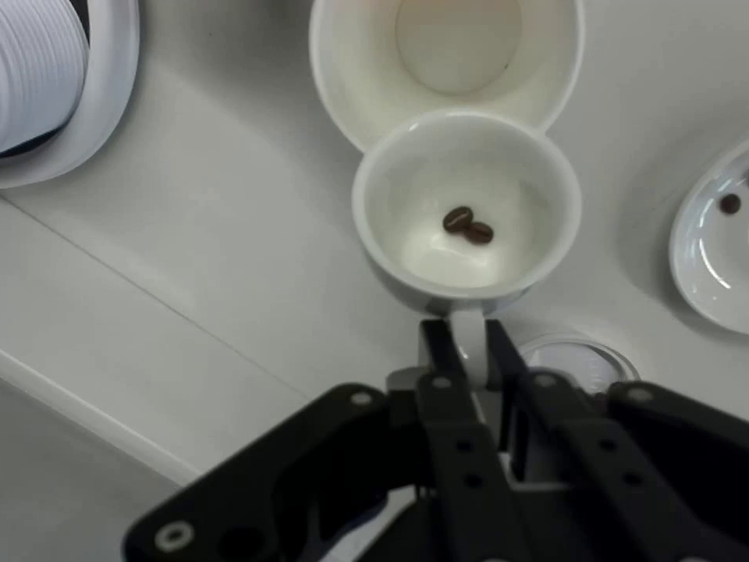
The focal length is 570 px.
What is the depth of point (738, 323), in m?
0.320
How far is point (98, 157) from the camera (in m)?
0.360
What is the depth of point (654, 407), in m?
0.115
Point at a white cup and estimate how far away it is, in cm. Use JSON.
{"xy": [459, 158], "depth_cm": 18.1}
